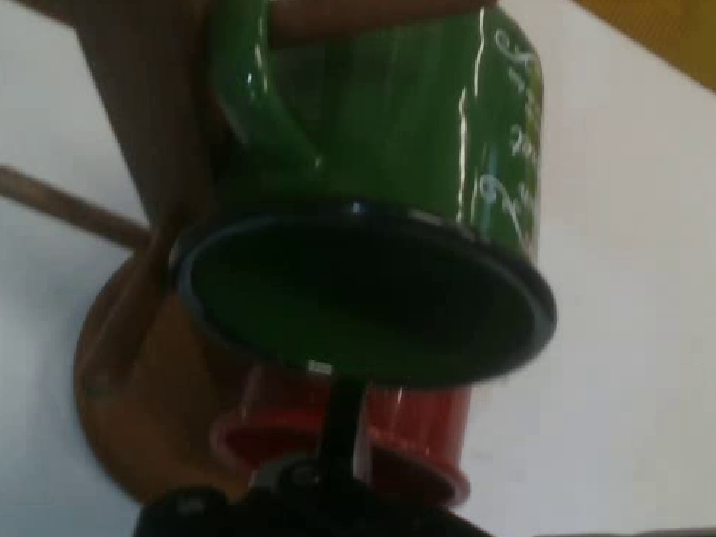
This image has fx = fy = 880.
real distance the spot at pixel [620, 355] to the spot at pixel [296, 32]:
0.317 m
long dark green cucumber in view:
no
can see the green mug:
yes
wooden mug tree position in the image:
[129, 118]
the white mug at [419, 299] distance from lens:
not in view
